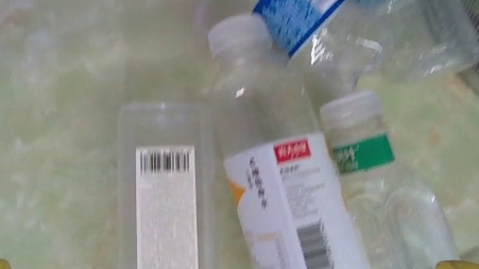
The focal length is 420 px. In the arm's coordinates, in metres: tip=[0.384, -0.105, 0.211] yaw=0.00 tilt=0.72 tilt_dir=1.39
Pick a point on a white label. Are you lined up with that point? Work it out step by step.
White label: pixel (165, 263)
Going straight down, the gripper lands at: (182, 225)
Gap right in the picture ≈ -0.009 m
Gap up in the picture ≈ -0.020 m
Picture right, in the arm's axes = (cos(yaw), sin(yaw)) = (cos(0.00), sin(0.00)) = (1.000, 0.000)
Picture up, in the arm's axes = (-sin(yaw), cos(yaw)) = (0.000, 1.000)
Move = gap right · picture right + gap up · picture up = -0.009 · (1.000, 0.000) + (-0.020) · (0.000, 1.000) = (-0.009, -0.020) m
Target = tip + move = (0.384, -0.105) + (-0.009, -0.020) = (0.375, -0.125) m
Distance to move = √((-0.009)² + (-0.020)²) = 0.022 m
Lined up (within 0.02 m)? 0.022 ≥ 0.02, so no
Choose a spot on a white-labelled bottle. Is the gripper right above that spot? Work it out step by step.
White-labelled bottle: pixel (293, 227)
Going straight down, the gripper lands at: (182, 225)
Gap right in the picture ≈ 0.061 m
Gap up in the picture ≈ 0.000 m
Picture right, in the arm's axes = (cos(yaw), sin(yaw)) = (cos(0.00), sin(0.00)) = (1.000, 0.000)
Picture up, in the arm's axes = (-sin(yaw), cos(yaw)) = (0.000, 1.000)
Move = gap right · picture right + gap up · picture up = 0.061 · (1.000, 0.000) + 0.000 · (0.000, 1.000) = (0.061, 0.000) m
Target = tip + move = (0.384, -0.105) + (0.061, 0.000) = (0.445, -0.105) m
Distance to move = √(0.061² + 0.000²) = 0.061 m
Lined up (within 0.02 m)? 0.061 ≥ 0.02, so no
